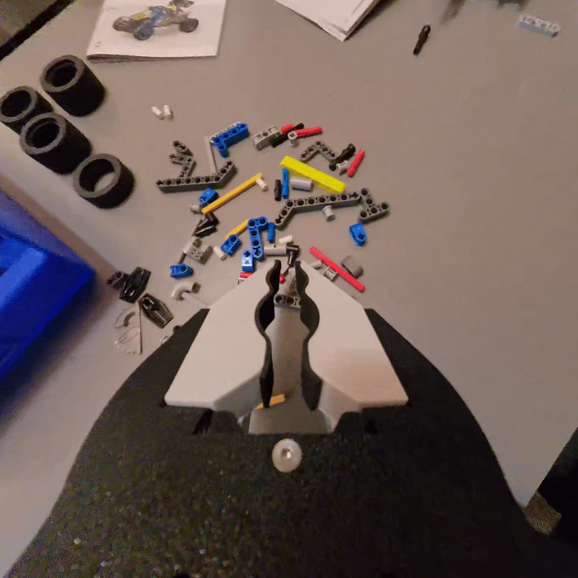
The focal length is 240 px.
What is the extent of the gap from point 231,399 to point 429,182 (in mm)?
201

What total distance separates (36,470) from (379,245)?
280 millimetres

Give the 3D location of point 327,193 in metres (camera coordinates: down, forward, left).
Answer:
(-0.074, 0.188, -0.030)

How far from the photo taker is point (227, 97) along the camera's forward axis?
0.719 ft

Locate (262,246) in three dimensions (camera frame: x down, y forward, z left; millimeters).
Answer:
(-32, 183, 20)

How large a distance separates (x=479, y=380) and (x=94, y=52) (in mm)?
431

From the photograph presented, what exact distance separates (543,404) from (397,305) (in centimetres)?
9.8

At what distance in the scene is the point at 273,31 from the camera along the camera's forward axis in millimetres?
232

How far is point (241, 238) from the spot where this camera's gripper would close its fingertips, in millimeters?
56

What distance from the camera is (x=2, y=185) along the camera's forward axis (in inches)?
8.63

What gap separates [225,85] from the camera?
0.222 meters

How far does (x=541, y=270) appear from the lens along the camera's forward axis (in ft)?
0.527

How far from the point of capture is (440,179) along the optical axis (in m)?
0.182

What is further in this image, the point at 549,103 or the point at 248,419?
the point at 549,103

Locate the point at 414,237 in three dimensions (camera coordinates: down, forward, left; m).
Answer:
(-0.037, 0.174, -0.090)

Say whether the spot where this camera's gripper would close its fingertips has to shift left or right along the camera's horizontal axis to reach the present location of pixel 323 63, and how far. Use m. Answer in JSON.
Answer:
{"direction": "right", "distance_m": 0.031}

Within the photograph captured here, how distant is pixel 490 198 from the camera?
17.5 centimetres

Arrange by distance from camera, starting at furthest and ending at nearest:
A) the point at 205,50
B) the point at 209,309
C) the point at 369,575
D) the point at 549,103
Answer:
the point at 205,50
the point at 549,103
the point at 209,309
the point at 369,575

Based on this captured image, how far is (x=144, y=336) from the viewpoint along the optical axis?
0.177m

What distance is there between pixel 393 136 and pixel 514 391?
0.648ft

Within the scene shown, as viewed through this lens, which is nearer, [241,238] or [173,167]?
[241,238]

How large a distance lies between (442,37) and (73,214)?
0.353 metres

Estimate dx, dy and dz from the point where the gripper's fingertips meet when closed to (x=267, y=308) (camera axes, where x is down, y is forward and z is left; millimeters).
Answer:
(23, -50, 9)

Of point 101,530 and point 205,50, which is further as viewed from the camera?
point 205,50

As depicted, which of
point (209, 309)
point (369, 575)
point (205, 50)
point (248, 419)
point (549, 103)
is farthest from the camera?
point (205, 50)

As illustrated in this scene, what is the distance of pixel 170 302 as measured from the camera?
0.181 metres

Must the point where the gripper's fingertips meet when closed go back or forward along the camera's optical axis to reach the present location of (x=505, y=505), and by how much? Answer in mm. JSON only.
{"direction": "back", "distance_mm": 106}
